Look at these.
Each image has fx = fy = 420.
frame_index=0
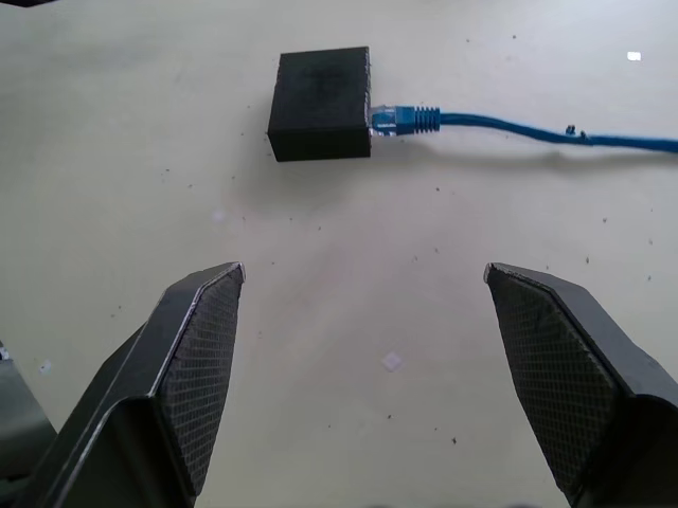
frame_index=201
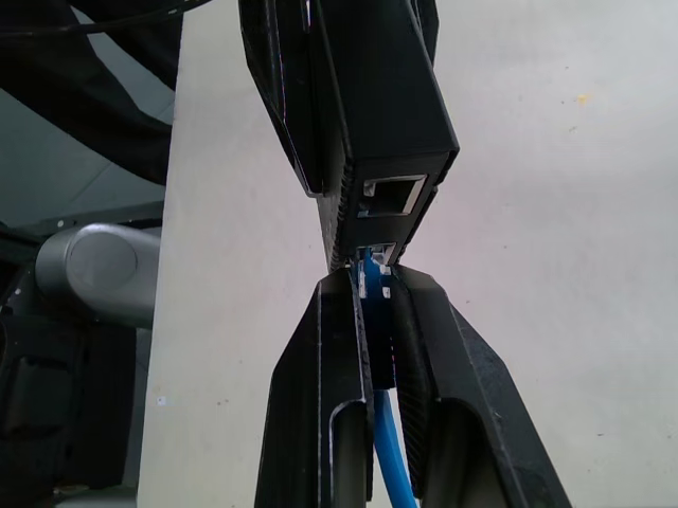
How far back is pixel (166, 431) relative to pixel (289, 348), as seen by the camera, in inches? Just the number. 5.0
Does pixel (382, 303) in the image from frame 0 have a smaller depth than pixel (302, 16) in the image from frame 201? No
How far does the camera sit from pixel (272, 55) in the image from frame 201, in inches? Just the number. 3.3
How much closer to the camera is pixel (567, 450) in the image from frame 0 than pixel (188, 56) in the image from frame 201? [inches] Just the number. 7.8
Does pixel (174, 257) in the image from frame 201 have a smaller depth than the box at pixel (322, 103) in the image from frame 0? No
